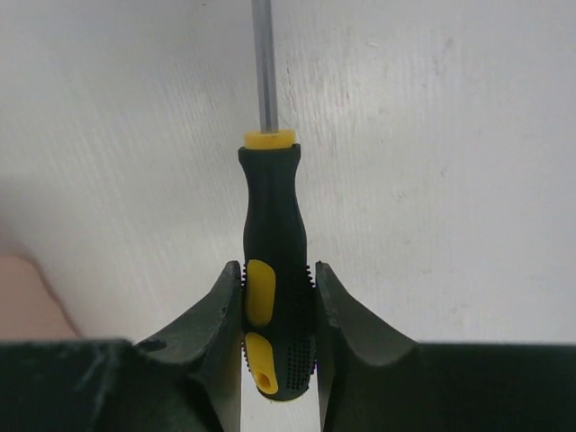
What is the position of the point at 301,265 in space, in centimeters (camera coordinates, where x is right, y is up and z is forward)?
(0.4, -1.6, 12.8)

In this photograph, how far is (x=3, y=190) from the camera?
24.1 cm

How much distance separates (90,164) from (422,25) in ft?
0.71

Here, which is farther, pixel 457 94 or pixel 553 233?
pixel 553 233

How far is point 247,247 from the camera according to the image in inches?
4.98

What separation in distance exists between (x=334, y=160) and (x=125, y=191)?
136 mm

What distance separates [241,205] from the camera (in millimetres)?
260

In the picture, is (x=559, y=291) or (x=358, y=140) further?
(x=559, y=291)

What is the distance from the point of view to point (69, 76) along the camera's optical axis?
0.718 feet

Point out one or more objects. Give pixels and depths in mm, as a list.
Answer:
- screwdriver (273, 225): 122 mm

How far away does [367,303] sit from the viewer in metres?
0.30

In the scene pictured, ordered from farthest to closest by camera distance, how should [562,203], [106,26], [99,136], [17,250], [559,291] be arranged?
1. [559,291]
2. [562,203]
3. [17,250]
4. [99,136]
5. [106,26]

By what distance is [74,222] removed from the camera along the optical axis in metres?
0.25

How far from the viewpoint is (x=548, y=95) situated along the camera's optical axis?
0.819 feet

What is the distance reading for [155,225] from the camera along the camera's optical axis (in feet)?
0.85

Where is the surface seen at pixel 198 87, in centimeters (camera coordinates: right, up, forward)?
(-5.3, 7.5, 22.8)

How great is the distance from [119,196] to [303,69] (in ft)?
0.46

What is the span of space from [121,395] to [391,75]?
239 mm
